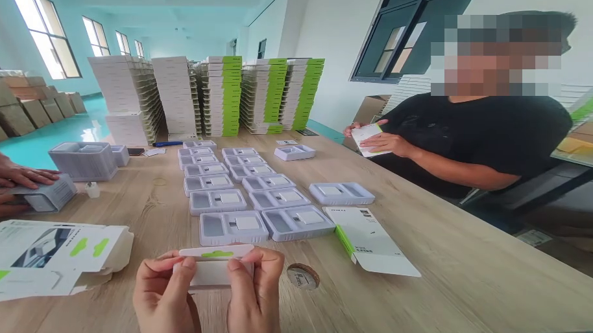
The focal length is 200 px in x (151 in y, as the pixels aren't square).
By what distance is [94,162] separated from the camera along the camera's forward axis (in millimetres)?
422

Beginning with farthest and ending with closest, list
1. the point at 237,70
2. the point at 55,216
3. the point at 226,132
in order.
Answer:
the point at 226,132 → the point at 237,70 → the point at 55,216

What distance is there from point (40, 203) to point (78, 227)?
237 mm

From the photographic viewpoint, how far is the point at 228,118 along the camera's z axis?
94.0 centimetres

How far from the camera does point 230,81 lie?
84.9cm

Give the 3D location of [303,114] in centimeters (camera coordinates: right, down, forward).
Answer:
(2.9, -39.4, 124.2)

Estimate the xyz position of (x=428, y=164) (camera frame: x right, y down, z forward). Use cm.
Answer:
(38.8, -1.3, 86.3)

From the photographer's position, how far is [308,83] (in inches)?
44.26

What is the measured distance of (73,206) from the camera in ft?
1.184

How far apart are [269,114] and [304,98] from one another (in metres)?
0.208

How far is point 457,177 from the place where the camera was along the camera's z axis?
34.15 inches

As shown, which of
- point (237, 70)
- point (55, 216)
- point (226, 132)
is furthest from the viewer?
point (226, 132)

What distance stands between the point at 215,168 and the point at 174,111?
481mm

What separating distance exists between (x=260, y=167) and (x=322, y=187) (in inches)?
8.27

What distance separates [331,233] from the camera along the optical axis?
51.6 cm

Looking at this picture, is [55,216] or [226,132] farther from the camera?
[226,132]

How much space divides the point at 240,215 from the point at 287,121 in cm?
92.2

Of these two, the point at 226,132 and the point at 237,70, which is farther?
the point at 226,132

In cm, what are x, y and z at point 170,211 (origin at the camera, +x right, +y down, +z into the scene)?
(-30.6, 15.7, 43.8)

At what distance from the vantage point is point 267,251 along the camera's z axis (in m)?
0.236

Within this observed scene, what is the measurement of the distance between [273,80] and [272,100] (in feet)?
0.402

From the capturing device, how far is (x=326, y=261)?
0.440m
